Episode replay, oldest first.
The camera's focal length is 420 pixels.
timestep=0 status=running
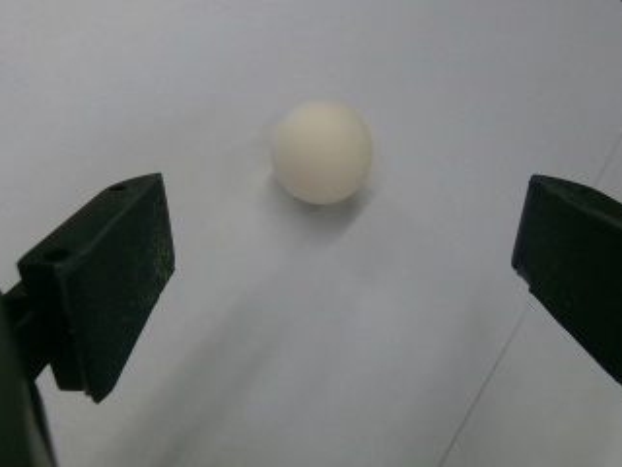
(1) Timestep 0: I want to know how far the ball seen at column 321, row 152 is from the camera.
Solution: Roughly 149 mm
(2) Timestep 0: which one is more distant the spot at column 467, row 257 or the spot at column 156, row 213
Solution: The spot at column 467, row 257
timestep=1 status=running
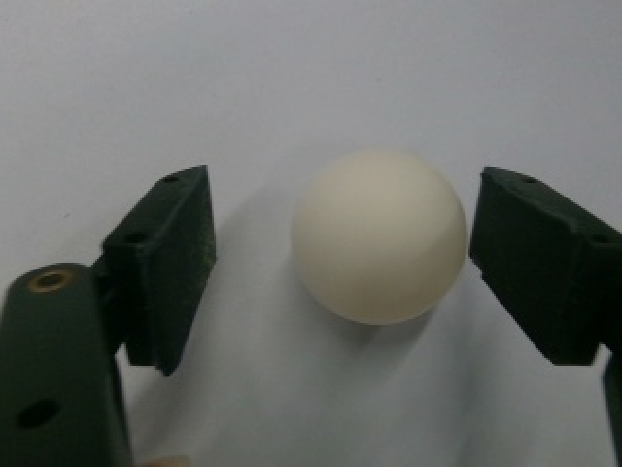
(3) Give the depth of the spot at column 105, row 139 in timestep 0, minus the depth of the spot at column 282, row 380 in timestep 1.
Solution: 77 mm
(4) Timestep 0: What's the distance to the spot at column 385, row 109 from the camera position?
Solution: Roughly 212 mm
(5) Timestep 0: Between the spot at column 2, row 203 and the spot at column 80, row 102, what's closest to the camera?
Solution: The spot at column 2, row 203
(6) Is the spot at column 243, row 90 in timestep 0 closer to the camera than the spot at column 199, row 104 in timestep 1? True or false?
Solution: False
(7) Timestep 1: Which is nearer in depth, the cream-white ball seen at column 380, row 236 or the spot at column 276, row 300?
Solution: The cream-white ball seen at column 380, row 236
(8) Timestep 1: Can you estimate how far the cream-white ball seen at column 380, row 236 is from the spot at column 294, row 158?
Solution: Roughly 55 mm
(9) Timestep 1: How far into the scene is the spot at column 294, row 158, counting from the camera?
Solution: Roughly 127 mm
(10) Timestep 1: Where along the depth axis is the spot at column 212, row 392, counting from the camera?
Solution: Roughly 99 mm
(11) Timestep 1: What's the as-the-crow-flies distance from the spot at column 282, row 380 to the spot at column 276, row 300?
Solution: Roughly 20 mm
